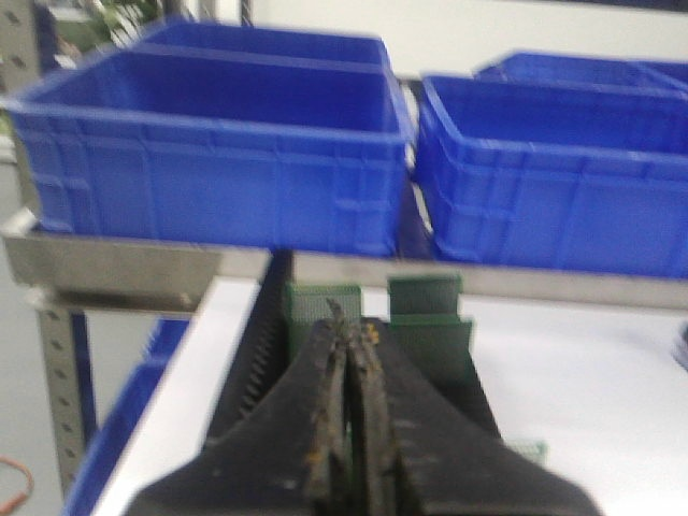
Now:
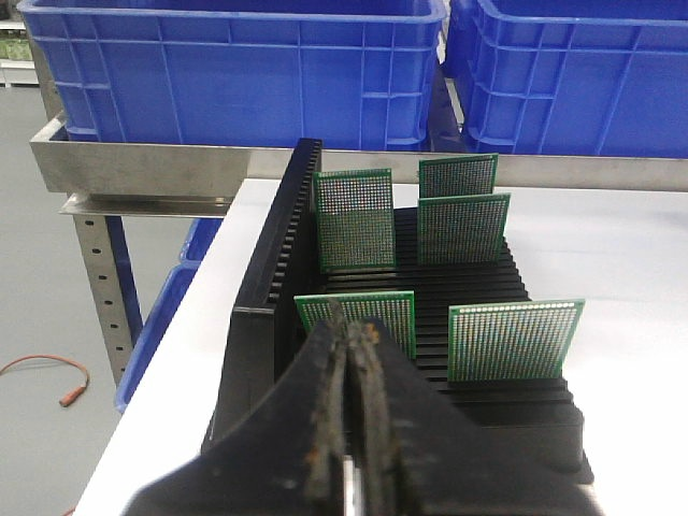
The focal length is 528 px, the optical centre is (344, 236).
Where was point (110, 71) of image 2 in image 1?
[91, 170]
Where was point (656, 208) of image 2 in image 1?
[613, 322]
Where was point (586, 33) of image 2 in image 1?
[541, 159]
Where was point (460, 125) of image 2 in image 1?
[427, 231]
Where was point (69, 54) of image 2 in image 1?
[51, 151]
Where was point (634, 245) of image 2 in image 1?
[594, 360]
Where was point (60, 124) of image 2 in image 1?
[36, 218]
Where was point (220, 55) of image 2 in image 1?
[201, 161]
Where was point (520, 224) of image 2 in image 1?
[485, 339]
